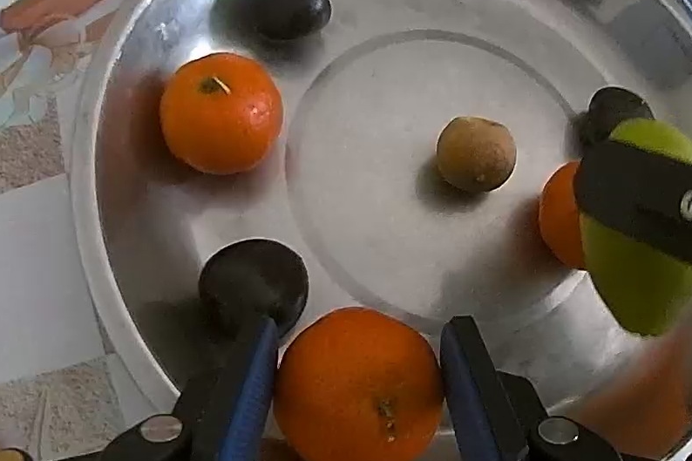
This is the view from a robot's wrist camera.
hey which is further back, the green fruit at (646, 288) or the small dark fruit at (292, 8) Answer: The small dark fruit.
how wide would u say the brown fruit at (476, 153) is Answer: 0.025 m.
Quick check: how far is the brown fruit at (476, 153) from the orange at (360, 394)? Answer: 0.083 m.
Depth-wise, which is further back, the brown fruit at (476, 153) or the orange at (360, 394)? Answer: The brown fruit.
